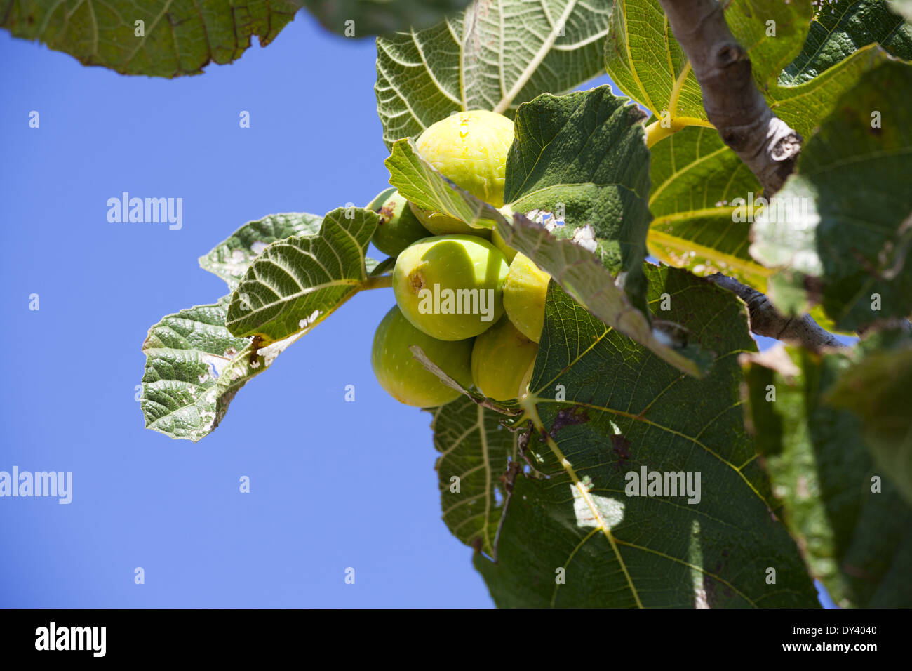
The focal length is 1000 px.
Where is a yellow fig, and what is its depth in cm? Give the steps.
Position in the image: (526, 296)
Edges: (522, 254), (532, 342)
Size in the image = √((532 - 522)² + (342 - 254)²) = 89 px
Physical size ≈ 3.6 cm
Distance = focal length × physical size / size in the image = 1000 × 3.6 / 89 = 40.4 cm
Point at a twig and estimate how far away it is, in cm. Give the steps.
Position in the image: (776, 319)
Edges: (707, 278), (844, 346)
Size in the image = √((844 - 707)² + (346 - 278)²) = 153 px
Physical size ≈ 6.3 cm
Distance = focal length × physical size / size in the image = 1000 × 6.3 / 153 = 41.2 cm
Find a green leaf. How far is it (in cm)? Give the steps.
Position in the image: (622, 438)
Edges: (647, 271), (649, 606)
Size in the image = √((649 - 647)² + (606 - 271)²) = 335 px
Physical size ≈ 13.5 cm
Distance = focal length × physical size / size in the image = 1000 × 13.5 / 335 = 40.3 cm
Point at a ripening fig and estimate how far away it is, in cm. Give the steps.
Position in the image: (467, 161)
Edges: (449, 233), (480, 109)
Size in the image = √((480 - 449)² + (233 - 109)²) = 128 px
Physical size ≈ 5.3 cm
Distance = focal length × physical size / size in the image = 1000 × 5.3 / 128 = 41.4 cm
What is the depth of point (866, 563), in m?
0.269
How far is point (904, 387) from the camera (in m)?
0.258
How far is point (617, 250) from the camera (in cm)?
35.3
